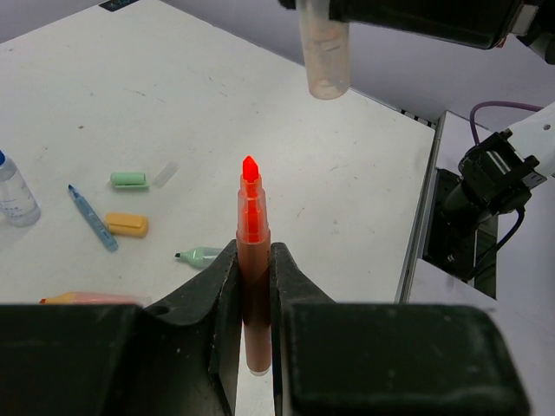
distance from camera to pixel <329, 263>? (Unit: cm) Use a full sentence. Pixel <329, 263> sits 43.3 centimeters from the camera.
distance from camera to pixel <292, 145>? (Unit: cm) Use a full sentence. Pixel <292, 145> sits 54.6 centimeters from the camera.
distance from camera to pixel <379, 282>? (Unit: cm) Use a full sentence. Pixel <379, 282> sits 43.3 centimeters from the camera.
